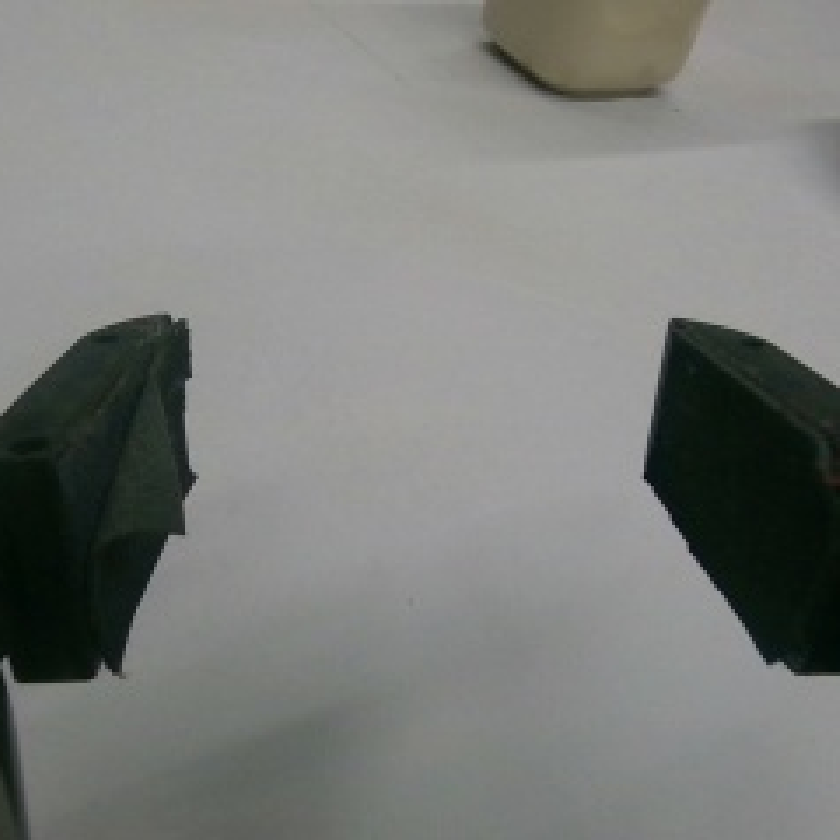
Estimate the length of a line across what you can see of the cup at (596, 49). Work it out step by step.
Physical size ~ 8.8 cm
Edge pixels: (495, 49), (691, 49)
Apparent size = 691 - 495 = 196 px
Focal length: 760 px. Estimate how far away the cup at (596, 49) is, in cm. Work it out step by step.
Distance = focal length * physical size / apparent size = 760 * 8.8 / 196 = 34.1 cm
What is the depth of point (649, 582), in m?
0.158
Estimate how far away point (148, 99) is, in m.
0.284
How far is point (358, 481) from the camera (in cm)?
16.6
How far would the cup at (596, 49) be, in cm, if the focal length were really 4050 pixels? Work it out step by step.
Distance = focal length * physical size / apparent size = 4050 * 8.8 / 196 = 181.8 cm
